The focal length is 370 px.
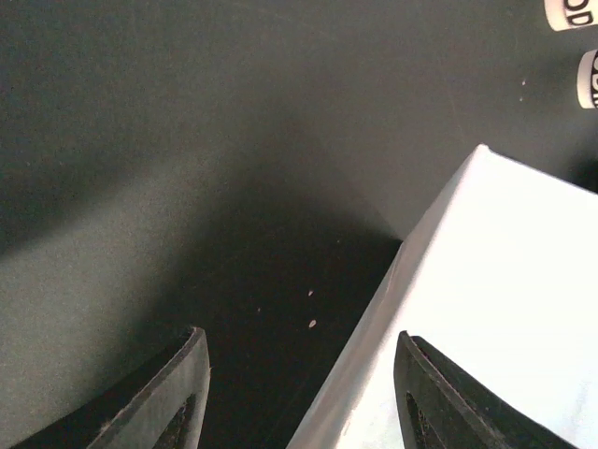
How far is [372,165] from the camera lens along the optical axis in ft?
0.700

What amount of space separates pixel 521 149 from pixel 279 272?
0.274 m

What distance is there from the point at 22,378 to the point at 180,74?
12.1 centimetres

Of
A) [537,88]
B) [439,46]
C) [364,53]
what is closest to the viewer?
[364,53]

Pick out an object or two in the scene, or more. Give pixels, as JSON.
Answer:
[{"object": "bag", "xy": [505, 281]}]

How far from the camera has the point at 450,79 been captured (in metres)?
0.251

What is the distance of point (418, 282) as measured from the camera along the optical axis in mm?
120

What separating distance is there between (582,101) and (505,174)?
14.70 inches

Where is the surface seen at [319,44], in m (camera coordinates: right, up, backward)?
(0.009, 0.090, -0.181)

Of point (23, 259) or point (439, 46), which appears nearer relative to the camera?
point (23, 259)

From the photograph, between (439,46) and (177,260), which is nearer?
(177,260)

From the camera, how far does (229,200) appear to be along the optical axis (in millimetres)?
161

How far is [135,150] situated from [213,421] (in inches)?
4.89

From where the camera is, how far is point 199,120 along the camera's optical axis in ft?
0.488

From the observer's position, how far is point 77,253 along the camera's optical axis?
0.128 m

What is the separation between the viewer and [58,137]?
0.121 m

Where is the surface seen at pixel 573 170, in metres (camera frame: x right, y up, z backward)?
(0.311, 0.065, -0.414)

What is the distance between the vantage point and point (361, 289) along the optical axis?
219 mm
